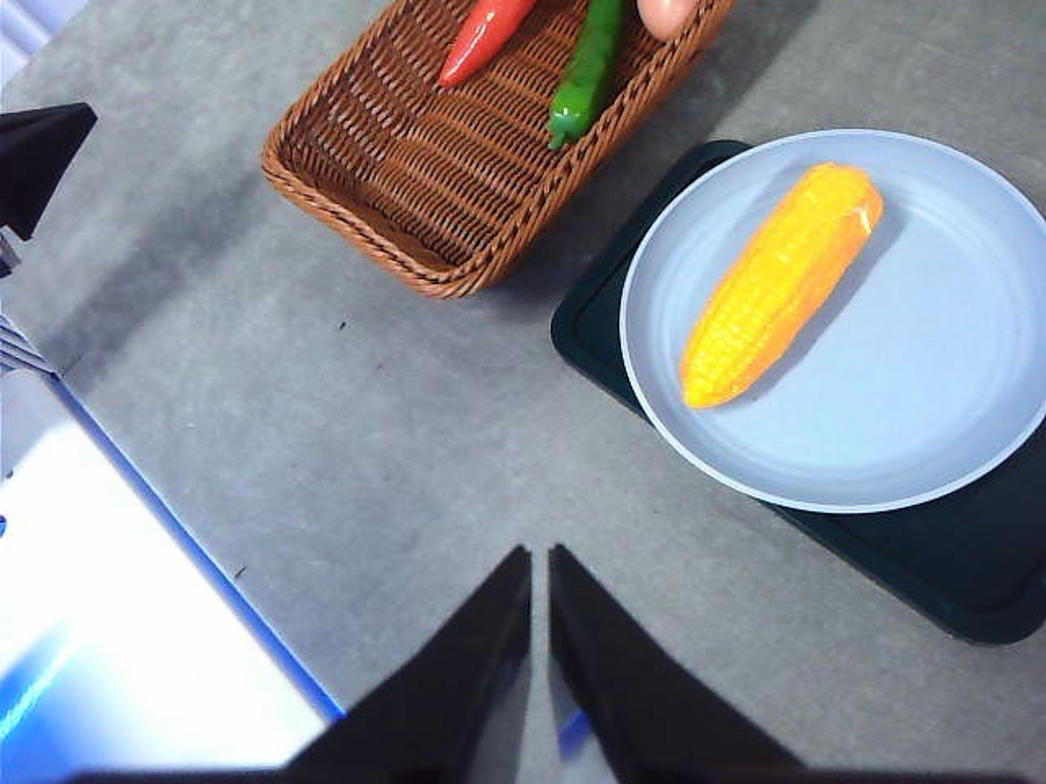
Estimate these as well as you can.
Operator: If the robot shifts sideways to the camera's left, does it go toward or away from the yellow-orange ridged toy corn cob? Answer in JSON.
Robot: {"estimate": "away from"}
Operator: After a vertical flip (top swapped with bottom), which half of the image would the yellow-orange ridged toy corn cob be in, right or left? Answer in JSON.
Robot: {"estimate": "right"}
